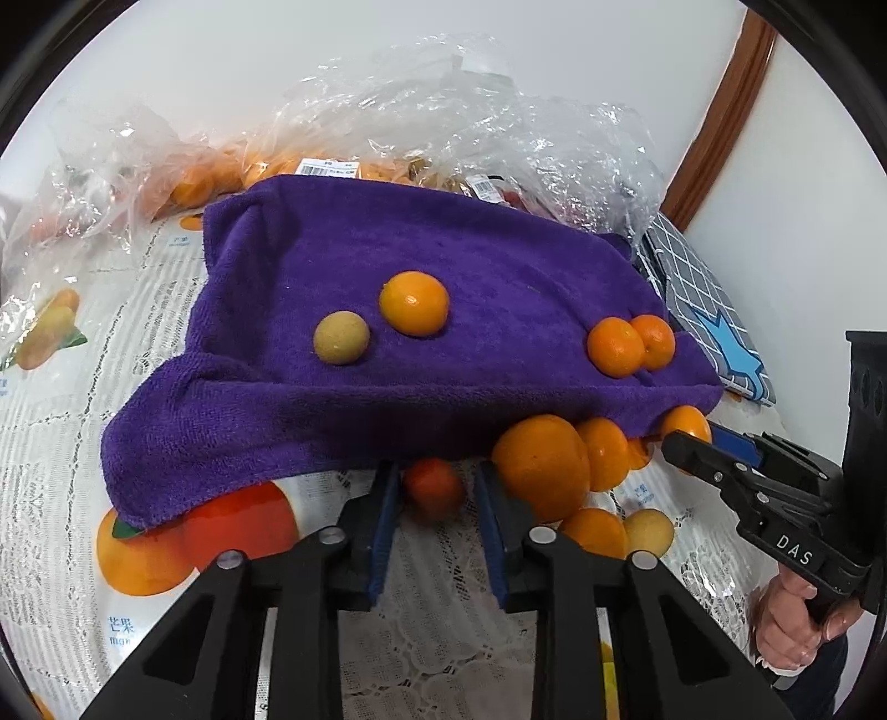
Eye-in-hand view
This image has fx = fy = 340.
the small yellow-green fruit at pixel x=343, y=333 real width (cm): 2.4
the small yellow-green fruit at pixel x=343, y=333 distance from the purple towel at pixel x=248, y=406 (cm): 5.7
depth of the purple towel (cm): 9.0
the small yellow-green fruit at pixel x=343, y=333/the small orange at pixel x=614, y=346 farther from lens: small orange
